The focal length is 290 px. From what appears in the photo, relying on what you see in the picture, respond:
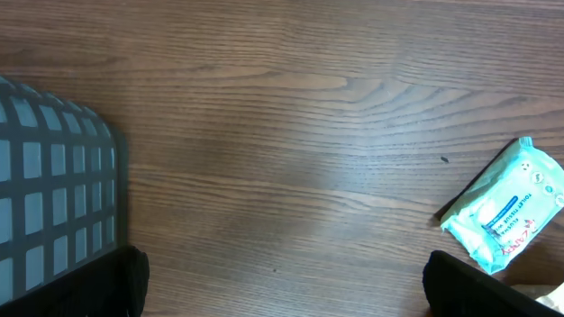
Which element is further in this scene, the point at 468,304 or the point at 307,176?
the point at 307,176

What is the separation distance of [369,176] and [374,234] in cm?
6.4

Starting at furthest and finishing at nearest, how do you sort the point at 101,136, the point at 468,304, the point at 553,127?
1. the point at 553,127
2. the point at 101,136
3. the point at 468,304

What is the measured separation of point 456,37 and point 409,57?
5.2 centimetres

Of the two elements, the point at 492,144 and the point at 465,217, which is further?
the point at 492,144

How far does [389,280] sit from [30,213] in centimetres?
32.3

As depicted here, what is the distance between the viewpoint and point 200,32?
12.89 inches

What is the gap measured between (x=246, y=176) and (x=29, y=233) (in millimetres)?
188

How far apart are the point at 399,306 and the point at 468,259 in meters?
0.09

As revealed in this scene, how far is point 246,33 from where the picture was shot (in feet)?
1.06

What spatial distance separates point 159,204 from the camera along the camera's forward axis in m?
0.34

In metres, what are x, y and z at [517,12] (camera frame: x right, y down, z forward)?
(0.245, -0.152, 0.301)

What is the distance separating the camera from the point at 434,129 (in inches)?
12.16

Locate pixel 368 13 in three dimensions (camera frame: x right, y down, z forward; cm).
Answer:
(9.2, -15.6, 31.3)

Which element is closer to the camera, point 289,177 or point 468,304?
point 468,304

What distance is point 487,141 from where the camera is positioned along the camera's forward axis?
1.000 feet

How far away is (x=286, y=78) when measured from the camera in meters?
0.32

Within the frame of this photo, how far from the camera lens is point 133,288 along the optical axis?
92 millimetres

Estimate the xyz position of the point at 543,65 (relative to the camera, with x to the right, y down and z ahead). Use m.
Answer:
(0.271, -0.097, 0.299)

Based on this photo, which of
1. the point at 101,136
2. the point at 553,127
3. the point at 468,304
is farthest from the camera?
the point at 553,127

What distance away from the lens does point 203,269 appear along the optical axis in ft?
1.09

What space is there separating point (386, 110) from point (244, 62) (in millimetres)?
163

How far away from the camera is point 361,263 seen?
0.32 m
